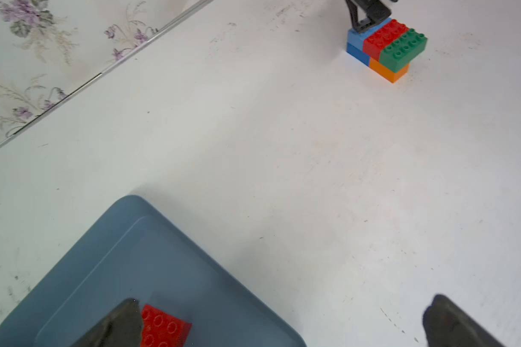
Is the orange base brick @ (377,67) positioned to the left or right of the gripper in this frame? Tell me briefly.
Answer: The orange base brick @ (377,67)? right.
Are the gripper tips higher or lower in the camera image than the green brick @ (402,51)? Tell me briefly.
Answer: In the camera image, the gripper tips appear lower than the green brick @ (402,51).
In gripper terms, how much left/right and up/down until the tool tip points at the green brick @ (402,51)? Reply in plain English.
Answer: Needs 16.3 cm right and 2.0 cm up to point at the green brick @ (402,51).
